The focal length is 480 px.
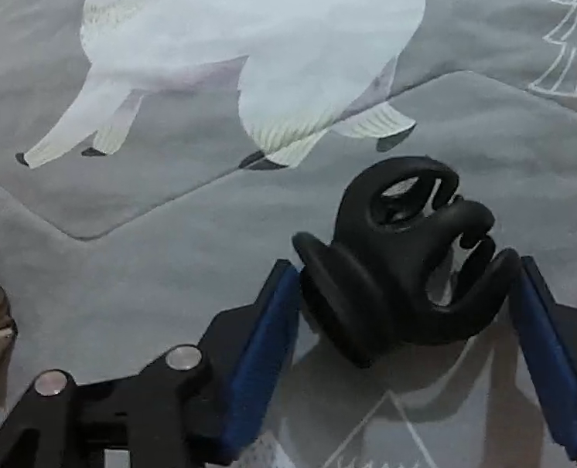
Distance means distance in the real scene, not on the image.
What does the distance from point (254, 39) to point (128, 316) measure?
0.104 metres

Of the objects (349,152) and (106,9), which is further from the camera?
(106,9)

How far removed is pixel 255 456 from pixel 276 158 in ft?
0.293

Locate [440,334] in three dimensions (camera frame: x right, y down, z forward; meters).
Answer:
(0.034, 0.024, 0.107)

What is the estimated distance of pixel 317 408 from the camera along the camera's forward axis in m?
0.126

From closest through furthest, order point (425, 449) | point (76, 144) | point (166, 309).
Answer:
point (425, 449) → point (166, 309) → point (76, 144)

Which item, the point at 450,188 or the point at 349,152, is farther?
the point at 349,152

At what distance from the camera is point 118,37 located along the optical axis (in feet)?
0.574

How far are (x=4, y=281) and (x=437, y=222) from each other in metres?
0.152

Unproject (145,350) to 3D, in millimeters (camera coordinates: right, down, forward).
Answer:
(-44, 36, 139)

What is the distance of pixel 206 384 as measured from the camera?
0.084 metres

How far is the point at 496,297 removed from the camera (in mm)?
106

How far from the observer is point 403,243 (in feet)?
0.349

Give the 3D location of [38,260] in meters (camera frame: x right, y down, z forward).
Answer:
(-0.090, 0.013, 0.155)

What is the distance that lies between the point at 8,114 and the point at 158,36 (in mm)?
77

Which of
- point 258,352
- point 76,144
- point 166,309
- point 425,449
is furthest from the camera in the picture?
point 76,144

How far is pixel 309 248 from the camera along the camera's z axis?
0.114 meters

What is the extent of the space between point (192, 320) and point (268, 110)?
0.071 metres

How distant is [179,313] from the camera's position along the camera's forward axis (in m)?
0.140

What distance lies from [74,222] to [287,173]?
0.078 meters

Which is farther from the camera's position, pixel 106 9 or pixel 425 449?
pixel 106 9

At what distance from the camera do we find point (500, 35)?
144 millimetres

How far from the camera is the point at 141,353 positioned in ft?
0.455
